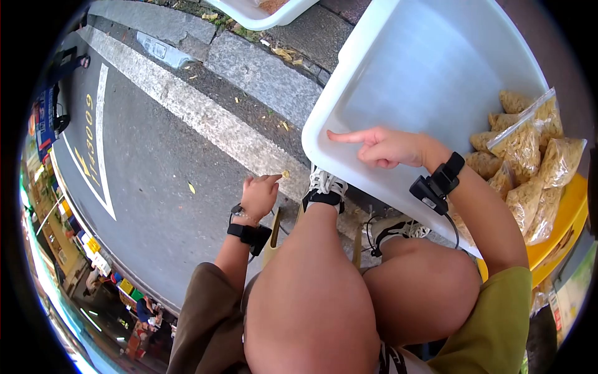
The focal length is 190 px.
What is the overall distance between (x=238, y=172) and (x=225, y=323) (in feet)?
1.986

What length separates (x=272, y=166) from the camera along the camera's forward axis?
26.31 inches

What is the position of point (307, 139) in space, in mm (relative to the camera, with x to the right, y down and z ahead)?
(-7, -71, 250)

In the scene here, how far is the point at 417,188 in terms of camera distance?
0.262 metres

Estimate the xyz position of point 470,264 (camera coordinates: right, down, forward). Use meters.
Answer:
(0.194, 0.088, 0.163)

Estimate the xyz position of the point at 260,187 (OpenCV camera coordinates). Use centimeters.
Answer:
(-11.6, -1.1, 41.3)

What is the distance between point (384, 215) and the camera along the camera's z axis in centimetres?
73.0

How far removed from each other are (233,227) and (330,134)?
0.818 feet

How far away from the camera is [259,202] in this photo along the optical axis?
387 mm

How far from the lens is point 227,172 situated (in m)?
0.711

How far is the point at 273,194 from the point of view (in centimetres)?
42.4

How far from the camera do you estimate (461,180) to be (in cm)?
19.1

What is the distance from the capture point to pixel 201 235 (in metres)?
1.006

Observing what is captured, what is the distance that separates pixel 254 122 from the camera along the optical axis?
58.1 cm

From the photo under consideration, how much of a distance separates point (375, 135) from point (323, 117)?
0.273 feet
